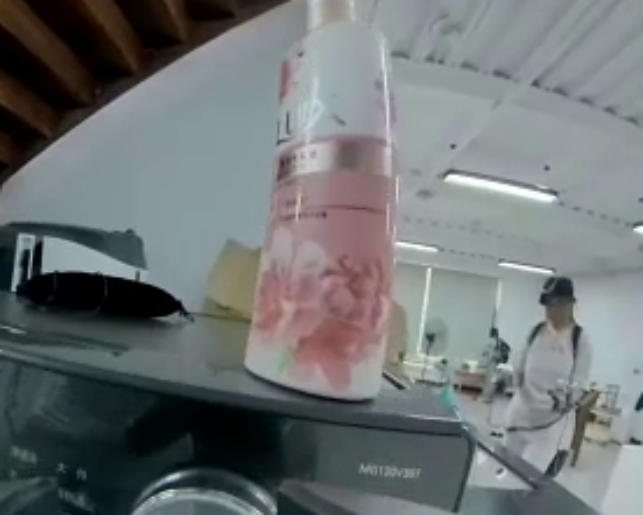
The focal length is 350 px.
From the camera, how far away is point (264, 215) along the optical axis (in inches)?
63.71

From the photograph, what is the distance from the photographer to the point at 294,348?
0.148 meters

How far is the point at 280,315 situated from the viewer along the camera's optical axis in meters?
0.155

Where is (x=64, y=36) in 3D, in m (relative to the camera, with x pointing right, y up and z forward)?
(-0.962, 0.993, 1.102)

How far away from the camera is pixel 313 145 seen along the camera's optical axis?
162 mm

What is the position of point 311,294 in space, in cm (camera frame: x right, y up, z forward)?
(-0.4, -1.5, 14.9)

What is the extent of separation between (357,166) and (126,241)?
1255 millimetres

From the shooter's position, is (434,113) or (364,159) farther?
(434,113)

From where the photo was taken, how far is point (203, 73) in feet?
5.175

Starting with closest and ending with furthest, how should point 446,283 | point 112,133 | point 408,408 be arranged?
1. point 408,408
2. point 112,133
3. point 446,283

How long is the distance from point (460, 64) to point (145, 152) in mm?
2125

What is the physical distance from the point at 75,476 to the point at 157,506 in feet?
0.151

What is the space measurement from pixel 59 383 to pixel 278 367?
0.096 meters

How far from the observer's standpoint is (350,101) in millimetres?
162

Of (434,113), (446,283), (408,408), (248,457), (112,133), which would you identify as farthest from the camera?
(446,283)

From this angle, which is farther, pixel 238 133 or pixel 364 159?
pixel 238 133

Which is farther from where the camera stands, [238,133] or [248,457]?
[238,133]

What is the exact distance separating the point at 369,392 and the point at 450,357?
688.3 cm

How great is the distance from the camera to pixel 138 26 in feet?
4.382

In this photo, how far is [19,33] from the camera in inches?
34.60

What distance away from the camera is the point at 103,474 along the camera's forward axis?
0.105 metres

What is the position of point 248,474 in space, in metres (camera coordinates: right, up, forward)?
(-0.022, -0.081, 0.116)

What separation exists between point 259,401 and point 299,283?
0.052 m
